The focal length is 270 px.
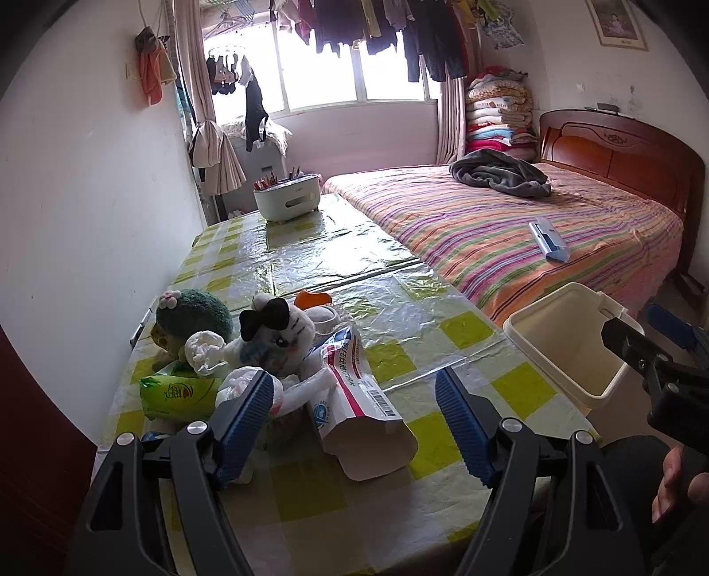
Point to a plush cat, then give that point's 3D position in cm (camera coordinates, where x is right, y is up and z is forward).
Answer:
(274, 336), at (-7.2, -3.2, 23.7)

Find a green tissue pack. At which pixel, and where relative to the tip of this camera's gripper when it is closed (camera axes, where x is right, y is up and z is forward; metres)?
(177, 391), offset (-0.170, -0.052, 0.081)

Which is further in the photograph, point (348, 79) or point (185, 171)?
point (348, 79)

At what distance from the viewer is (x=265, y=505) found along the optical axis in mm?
169

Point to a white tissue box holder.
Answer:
(288, 199)

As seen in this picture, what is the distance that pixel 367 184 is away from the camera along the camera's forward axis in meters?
1.149

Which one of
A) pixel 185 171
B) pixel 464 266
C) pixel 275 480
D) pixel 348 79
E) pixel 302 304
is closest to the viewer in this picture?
pixel 275 480

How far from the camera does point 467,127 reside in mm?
2295

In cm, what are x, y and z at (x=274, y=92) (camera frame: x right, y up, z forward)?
(-76.7, 202.2, 197.9)

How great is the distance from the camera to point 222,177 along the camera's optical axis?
1.526 meters

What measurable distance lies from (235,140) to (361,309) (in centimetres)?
195.6

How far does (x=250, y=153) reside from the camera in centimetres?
170.8

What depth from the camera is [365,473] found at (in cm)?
18.4

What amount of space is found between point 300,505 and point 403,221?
0.675m

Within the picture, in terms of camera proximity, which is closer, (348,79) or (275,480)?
(275,480)

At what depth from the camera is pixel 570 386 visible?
8.09 inches

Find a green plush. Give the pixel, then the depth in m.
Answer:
(194, 310), 0.297 m

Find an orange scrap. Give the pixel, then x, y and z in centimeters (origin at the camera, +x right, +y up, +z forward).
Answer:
(313,297), at (-5.6, 0.4, 36.9)

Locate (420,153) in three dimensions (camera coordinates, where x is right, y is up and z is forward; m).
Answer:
(0.742, 1.640, 2.652)

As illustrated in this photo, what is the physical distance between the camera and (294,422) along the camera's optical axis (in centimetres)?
21.3

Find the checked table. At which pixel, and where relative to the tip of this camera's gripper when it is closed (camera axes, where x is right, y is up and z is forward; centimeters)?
[461, 328], offset (13.4, 0.1, 19.2)

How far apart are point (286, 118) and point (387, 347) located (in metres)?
2.677

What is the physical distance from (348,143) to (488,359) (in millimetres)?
2741
